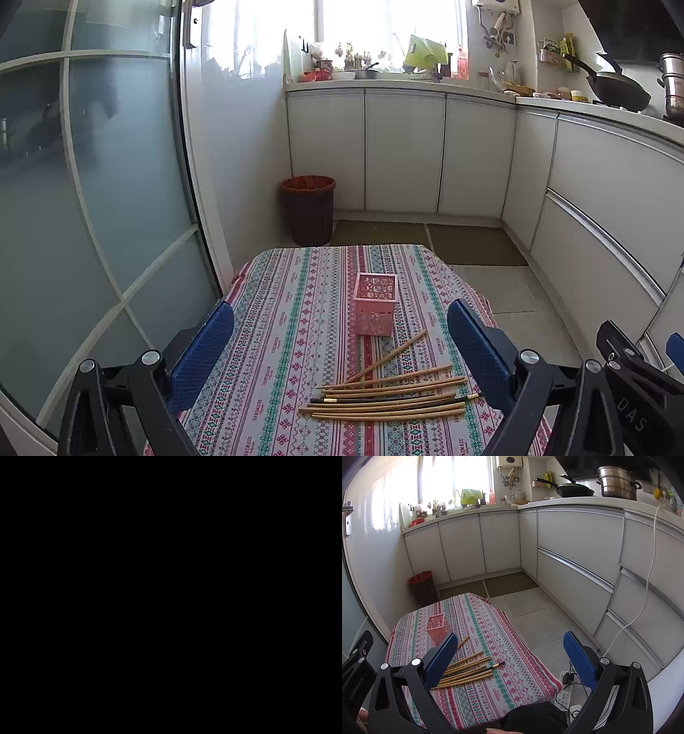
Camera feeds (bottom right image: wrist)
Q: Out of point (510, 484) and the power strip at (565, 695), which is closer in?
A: The power strip at (565, 695).
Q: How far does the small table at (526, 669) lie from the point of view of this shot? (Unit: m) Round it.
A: About 0.35 m.
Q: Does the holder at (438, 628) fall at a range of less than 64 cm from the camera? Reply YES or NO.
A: YES.
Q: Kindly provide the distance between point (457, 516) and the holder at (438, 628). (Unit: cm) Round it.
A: About 107 cm.
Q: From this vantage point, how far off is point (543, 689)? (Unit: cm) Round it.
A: About 29 cm.
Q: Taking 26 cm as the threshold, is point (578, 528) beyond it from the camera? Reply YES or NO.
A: YES.
